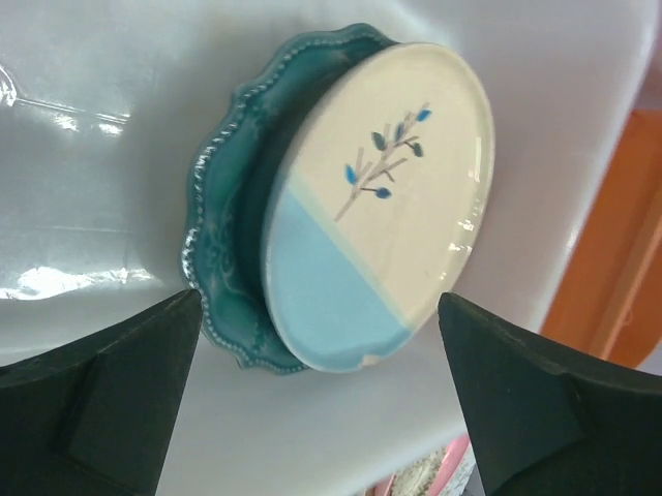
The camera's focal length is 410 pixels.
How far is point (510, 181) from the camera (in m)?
0.312
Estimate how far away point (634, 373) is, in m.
0.077
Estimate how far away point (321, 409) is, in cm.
24.5
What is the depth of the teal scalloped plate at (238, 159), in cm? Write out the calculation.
Physical size ≈ 15.8 cm
Opposite edges: (226, 348), (313, 32)
Size in the image = sqrt((313 - 226)^2 + (348 - 32)^2) = 328 px
Depth = focal length * physical size / size in the image = 410 * 15.8 / 328 = 19.8 cm
